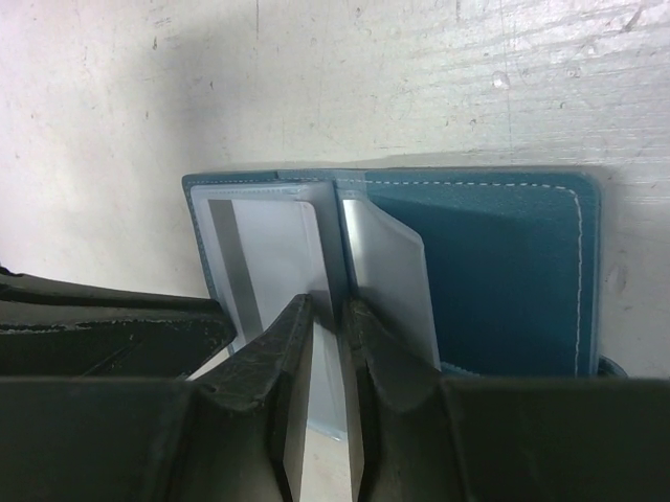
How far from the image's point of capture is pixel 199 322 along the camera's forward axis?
0.171 m

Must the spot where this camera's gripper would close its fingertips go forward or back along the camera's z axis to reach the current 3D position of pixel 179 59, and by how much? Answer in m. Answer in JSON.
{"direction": "forward", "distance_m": 0.026}

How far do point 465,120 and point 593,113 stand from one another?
0.028 m

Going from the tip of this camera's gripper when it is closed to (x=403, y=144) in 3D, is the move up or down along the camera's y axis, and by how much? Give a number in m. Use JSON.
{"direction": "up", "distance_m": 0.046}

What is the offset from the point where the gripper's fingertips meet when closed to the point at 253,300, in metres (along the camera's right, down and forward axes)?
(-0.028, 0.001, 0.024)

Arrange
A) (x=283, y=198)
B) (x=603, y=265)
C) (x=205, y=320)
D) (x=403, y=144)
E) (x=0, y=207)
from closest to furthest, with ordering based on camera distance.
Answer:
(x=603, y=265)
(x=403, y=144)
(x=283, y=198)
(x=205, y=320)
(x=0, y=207)

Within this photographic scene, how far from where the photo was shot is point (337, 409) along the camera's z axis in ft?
0.538

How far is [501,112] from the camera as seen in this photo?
0.102m

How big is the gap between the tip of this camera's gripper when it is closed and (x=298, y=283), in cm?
1.2

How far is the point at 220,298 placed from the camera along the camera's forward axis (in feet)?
0.604

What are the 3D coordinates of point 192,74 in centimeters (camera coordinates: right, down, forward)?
(-5.5, -6.8, 17.3)

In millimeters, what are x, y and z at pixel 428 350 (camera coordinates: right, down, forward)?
(27, 29, 131)

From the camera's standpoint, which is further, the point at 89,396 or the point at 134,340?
the point at 134,340

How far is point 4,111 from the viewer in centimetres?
34.2

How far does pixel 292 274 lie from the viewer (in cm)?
15.4

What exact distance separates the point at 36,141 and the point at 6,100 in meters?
0.048

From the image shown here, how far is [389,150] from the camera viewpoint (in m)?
0.126

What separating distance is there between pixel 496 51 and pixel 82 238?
30.9 centimetres

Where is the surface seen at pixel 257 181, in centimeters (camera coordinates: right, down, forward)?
(-2.8, -2.5, 16.3)

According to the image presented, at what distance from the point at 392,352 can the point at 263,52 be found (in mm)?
105

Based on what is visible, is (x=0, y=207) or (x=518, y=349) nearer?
(x=518, y=349)

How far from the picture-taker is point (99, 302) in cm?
16.3

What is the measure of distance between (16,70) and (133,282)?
0.540 ft

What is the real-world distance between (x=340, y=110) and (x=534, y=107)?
0.055 meters

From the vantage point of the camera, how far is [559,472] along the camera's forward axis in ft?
0.098

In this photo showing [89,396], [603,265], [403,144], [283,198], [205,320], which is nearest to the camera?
[89,396]
